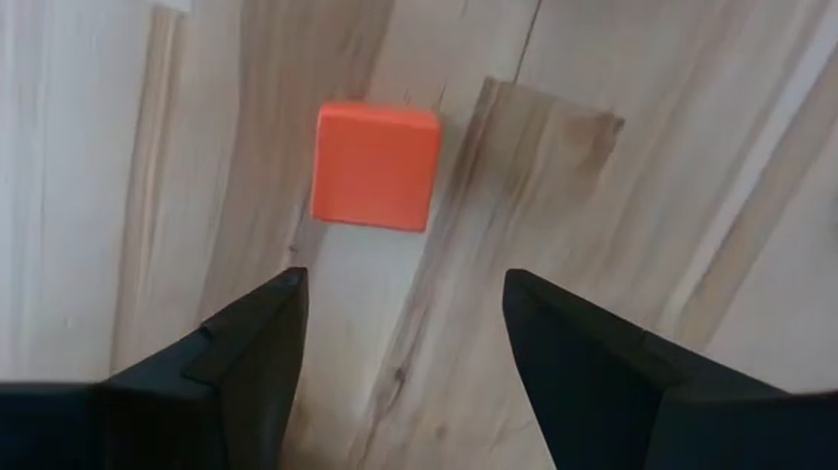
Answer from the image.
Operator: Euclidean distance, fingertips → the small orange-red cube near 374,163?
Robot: roughly 3.3 cm
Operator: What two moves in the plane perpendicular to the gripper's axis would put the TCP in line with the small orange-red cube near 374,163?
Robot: left 0.9 cm and up 2.6 cm
